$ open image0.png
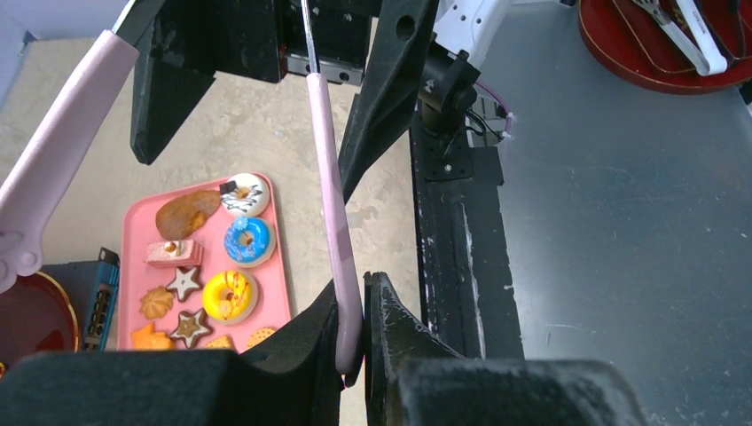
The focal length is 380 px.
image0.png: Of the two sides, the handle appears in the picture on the left.
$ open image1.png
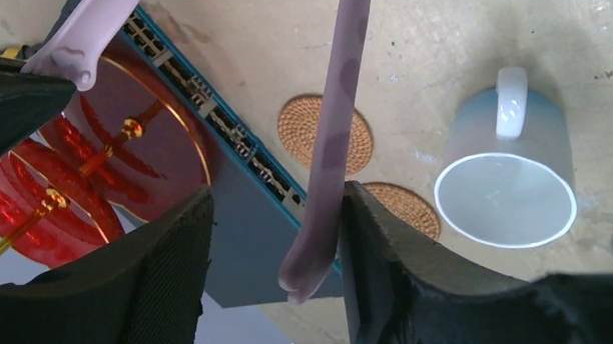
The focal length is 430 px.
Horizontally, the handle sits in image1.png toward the right.
